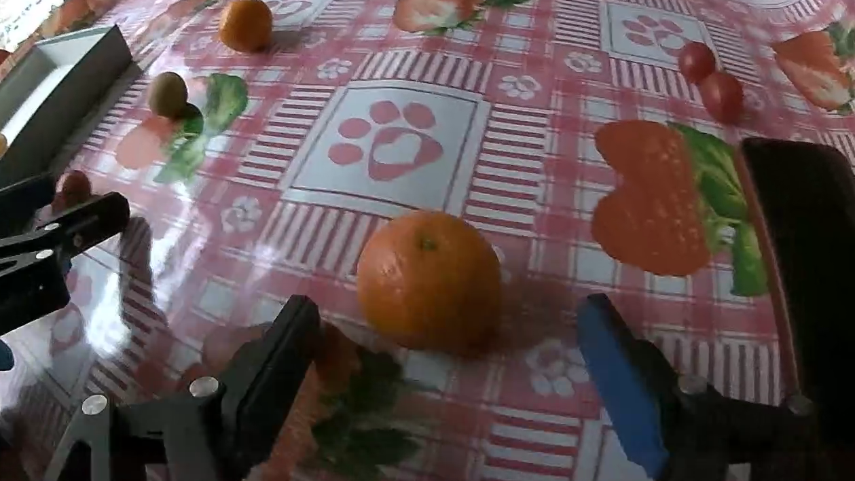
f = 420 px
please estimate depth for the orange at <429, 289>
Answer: 9.9 centimeters
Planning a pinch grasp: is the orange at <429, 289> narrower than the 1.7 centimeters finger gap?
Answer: Nope
